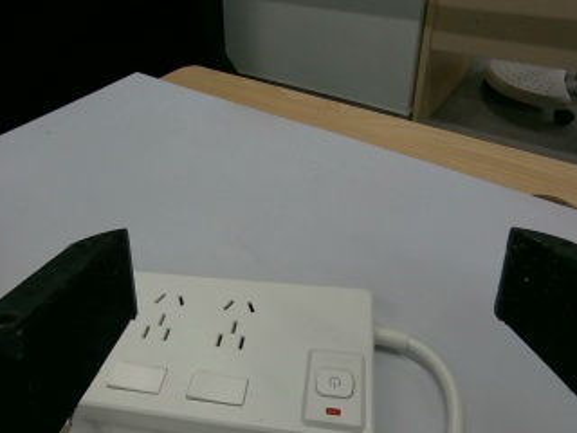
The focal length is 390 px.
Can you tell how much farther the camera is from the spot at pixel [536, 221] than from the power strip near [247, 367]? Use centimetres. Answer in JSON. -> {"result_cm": 9.6}
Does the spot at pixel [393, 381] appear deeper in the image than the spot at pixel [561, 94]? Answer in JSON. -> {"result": false}
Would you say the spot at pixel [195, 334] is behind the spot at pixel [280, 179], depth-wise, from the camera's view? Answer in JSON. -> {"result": false}
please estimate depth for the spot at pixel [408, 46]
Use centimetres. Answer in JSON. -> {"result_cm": 130.2}
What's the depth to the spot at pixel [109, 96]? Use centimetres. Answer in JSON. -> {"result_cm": 52.1}
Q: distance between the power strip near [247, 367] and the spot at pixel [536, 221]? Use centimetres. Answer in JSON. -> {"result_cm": 24.1}
